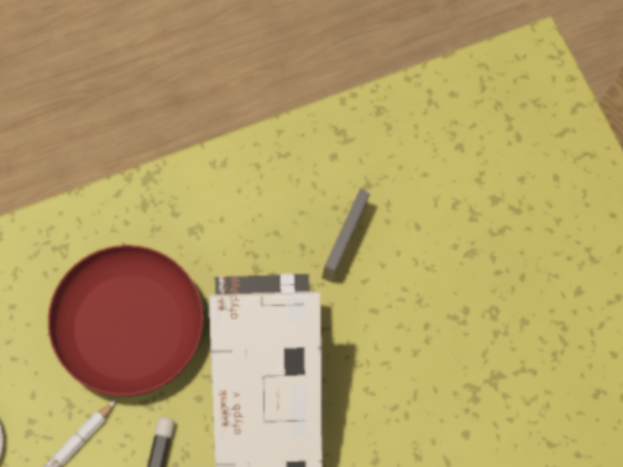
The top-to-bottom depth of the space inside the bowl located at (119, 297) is 0.020 metres.
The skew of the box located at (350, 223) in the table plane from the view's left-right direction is 66 degrees.
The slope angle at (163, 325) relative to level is 0 degrees.
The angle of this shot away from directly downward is 19 degrees.
